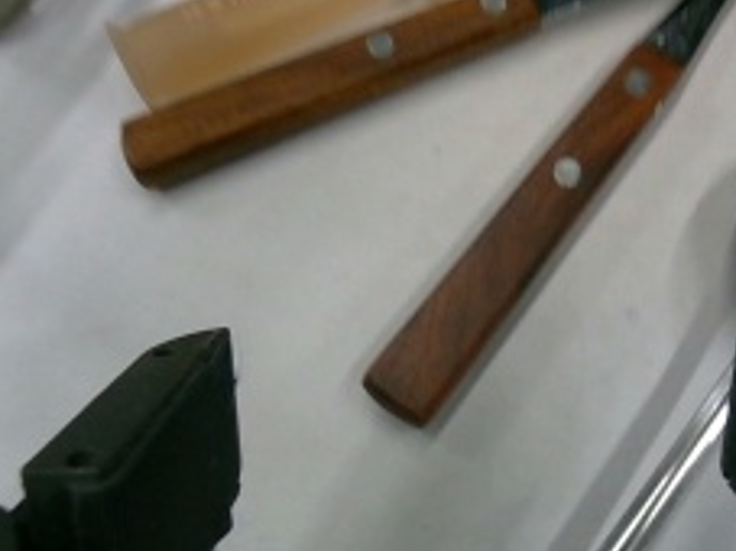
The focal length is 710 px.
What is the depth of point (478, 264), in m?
0.14
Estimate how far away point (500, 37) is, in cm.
16.0
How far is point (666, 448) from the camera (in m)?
0.14
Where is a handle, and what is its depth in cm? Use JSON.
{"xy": [419, 367], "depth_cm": 14.0}
